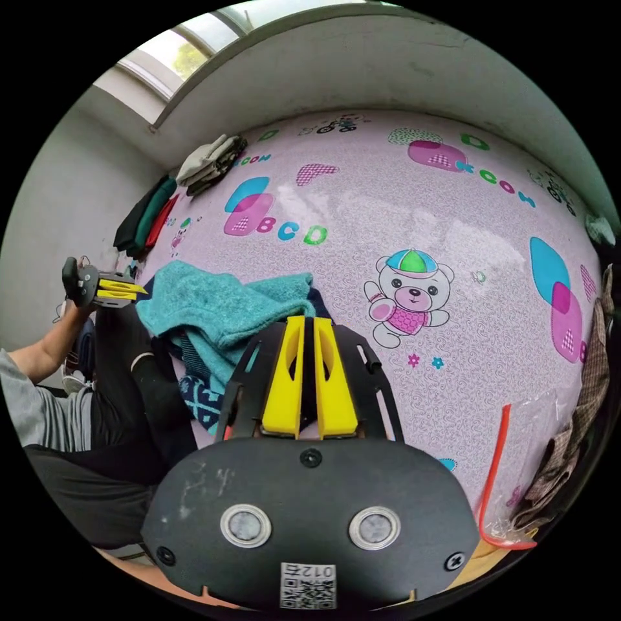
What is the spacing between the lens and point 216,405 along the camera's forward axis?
236 mm

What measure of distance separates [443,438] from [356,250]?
1.089 ft

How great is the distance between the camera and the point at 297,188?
38.8 cm

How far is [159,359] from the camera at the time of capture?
16.60 inches

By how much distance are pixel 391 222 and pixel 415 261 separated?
0.088 metres

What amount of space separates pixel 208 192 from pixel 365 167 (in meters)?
0.633

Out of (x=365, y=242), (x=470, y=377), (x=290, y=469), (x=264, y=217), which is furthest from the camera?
(x=264, y=217)

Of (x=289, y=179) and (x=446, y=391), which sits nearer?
(x=446, y=391)

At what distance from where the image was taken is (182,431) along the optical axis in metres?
0.333

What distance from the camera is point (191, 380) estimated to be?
270 mm

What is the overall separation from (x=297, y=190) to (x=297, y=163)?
135 mm

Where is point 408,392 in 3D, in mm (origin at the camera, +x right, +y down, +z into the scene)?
(136, 107, 223)

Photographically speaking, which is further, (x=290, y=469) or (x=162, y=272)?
(x=162, y=272)

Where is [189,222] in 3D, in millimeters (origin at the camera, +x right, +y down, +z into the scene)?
(-488, -375, 574)

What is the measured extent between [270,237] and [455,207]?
0.388m

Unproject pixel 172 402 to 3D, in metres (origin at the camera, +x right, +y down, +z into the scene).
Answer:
(-0.326, 0.200, 0.322)

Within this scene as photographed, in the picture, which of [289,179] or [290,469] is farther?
[289,179]

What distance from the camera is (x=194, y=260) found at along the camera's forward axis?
0.479 m

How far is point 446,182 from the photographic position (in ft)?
0.843

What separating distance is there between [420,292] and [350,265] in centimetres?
12.2

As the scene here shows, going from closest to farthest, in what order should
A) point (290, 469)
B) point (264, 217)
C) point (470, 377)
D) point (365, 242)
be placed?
point (290, 469) → point (470, 377) → point (365, 242) → point (264, 217)

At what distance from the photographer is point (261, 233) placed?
15.36 inches

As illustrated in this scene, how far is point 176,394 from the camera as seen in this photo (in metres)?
0.331
